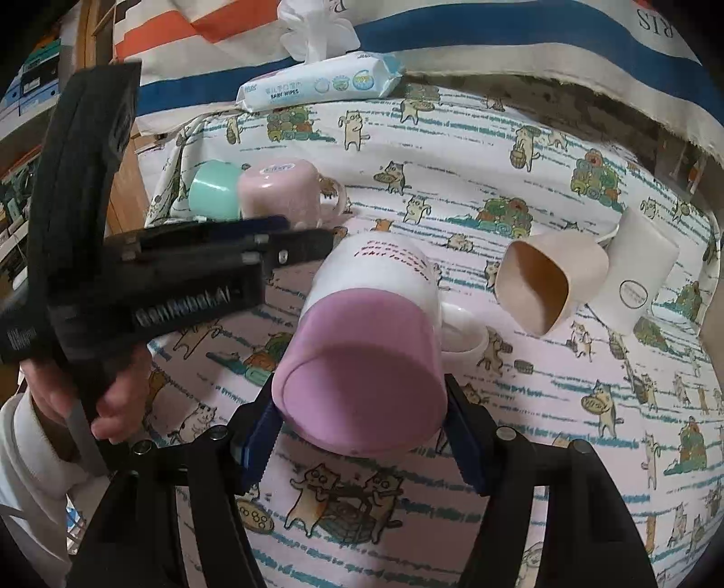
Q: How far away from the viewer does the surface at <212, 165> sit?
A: Approximately 13.1 inches.
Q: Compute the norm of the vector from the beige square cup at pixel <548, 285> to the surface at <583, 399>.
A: approx 4.6 inches
